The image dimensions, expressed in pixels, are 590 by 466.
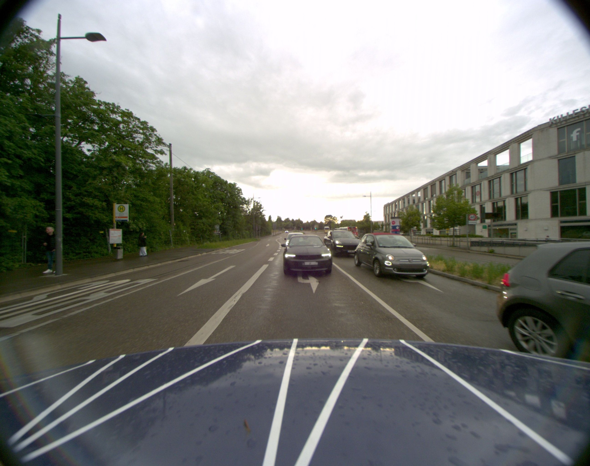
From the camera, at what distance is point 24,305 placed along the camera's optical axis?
217 inches

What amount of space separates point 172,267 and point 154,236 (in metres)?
9.65

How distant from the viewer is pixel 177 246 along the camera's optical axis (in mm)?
22393

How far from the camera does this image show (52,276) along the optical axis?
8.42 metres

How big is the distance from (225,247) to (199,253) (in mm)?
6118

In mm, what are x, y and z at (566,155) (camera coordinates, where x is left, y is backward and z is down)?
(-33175, -25439, -9778)

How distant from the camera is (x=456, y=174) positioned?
4522 cm

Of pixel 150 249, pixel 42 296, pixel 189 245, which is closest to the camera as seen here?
pixel 42 296

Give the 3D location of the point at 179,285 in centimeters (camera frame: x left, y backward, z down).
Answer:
(399, -710, 172)

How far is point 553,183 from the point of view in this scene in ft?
86.9

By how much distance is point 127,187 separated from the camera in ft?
48.2

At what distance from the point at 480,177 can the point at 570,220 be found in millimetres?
19159

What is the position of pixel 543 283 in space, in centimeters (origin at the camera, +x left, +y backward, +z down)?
(-275, -230, 53)

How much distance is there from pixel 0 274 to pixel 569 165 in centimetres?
5335

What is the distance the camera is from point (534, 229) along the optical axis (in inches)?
1103

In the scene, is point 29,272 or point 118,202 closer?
point 29,272

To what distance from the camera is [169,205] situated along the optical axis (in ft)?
87.5

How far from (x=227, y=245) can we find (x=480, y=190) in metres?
44.9

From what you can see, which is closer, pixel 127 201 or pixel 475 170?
pixel 127 201

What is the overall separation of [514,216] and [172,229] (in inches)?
1836

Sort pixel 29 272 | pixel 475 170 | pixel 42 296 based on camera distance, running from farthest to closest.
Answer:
pixel 475 170
pixel 29 272
pixel 42 296

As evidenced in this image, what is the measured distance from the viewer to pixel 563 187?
25.6 meters

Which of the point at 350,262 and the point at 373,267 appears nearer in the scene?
the point at 373,267
